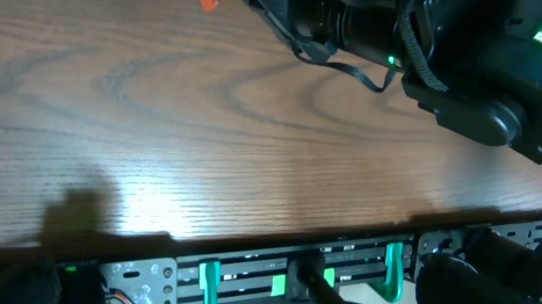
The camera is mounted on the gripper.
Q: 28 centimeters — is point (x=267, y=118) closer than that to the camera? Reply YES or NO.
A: NO.
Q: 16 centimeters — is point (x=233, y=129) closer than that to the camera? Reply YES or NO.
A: NO.
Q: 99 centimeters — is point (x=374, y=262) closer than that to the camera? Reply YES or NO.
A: YES.
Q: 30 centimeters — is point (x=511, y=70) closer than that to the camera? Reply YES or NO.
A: YES.
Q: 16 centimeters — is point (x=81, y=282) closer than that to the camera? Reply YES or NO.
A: NO.
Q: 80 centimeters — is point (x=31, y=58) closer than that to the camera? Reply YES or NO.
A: YES.
